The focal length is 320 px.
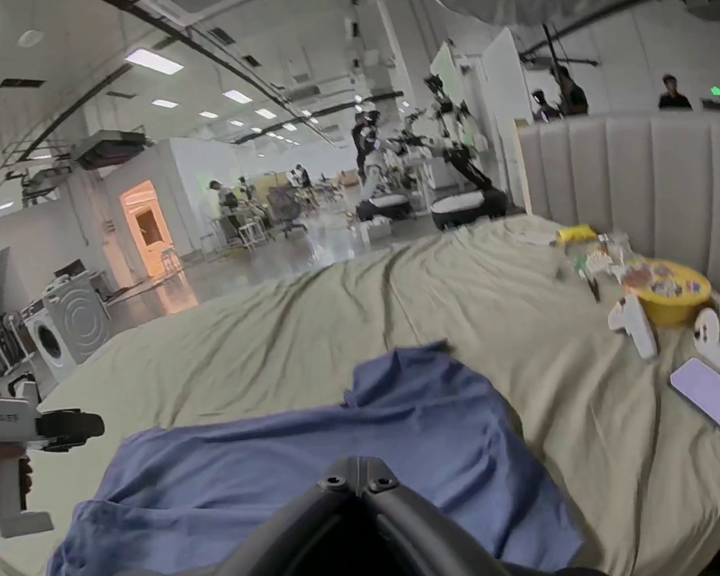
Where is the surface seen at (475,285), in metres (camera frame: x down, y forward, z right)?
(-0.010, 0.703, 0.262)

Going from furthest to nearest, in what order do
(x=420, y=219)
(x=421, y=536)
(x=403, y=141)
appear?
1. (x=420, y=219)
2. (x=403, y=141)
3. (x=421, y=536)

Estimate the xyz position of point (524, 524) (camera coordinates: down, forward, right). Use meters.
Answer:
(0.203, 0.207, 0.147)

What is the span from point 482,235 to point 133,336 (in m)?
1.414

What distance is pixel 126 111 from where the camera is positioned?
564.4cm

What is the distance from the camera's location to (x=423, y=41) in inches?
193.60

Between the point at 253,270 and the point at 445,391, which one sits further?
the point at 253,270

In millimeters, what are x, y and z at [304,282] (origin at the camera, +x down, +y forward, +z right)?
(-19, 1069, -185)

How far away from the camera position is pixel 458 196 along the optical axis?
2915 millimetres

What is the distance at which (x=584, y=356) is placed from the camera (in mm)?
390

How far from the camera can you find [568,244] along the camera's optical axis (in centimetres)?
76.8

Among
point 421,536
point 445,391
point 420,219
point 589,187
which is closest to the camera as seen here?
point 421,536

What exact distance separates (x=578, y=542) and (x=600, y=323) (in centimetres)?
38.7

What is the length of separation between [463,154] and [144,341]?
2.849 m

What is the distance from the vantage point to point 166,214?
6.604 metres

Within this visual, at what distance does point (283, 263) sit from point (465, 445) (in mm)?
3888

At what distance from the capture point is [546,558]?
17.2cm

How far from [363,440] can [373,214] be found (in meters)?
3.917

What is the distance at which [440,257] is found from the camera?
3.080 ft

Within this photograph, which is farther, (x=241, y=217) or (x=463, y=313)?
(x=241, y=217)

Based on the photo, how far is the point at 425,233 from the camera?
10.813 ft

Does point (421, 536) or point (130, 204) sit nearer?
point (421, 536)

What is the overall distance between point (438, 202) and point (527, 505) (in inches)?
120.28
